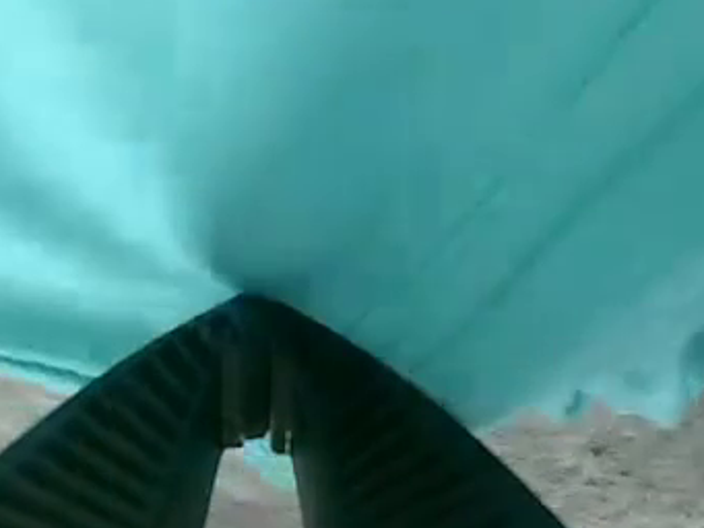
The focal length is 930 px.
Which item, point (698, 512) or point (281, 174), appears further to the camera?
point (698, 512)

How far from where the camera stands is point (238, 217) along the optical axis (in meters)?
0.129

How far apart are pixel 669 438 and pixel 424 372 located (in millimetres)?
46

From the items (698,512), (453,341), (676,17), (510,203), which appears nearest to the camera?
(676,17)

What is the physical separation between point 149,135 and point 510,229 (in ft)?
0.161

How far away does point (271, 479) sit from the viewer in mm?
199

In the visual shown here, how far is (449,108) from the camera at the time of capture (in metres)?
0.110

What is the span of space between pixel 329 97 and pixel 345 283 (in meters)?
0.033

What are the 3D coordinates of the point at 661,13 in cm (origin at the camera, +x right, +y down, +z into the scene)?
(3.3, -2.6, 9.7)

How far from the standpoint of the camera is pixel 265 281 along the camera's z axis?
5.40 inches

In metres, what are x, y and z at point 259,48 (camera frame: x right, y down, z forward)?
(-0.011, -0.025, 0.107)

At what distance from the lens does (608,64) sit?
10.3 cm

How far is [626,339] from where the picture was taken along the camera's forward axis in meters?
0.131

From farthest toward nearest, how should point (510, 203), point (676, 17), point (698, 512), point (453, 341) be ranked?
point (698, 512)
point (453, 341)
point (510, 203)
point (676, 17)

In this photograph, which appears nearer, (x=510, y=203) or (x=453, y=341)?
(x=510, y=203)

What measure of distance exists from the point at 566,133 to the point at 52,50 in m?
0.063

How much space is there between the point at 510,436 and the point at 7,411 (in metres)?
0.103

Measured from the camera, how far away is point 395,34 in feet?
0.339

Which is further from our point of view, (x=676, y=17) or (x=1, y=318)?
(x=1, y=318)

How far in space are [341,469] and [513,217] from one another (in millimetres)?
41

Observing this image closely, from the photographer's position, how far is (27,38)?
0.362ft

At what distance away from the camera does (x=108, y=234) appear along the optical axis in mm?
135

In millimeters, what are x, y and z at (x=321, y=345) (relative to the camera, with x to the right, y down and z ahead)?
(-4, 11, 122)
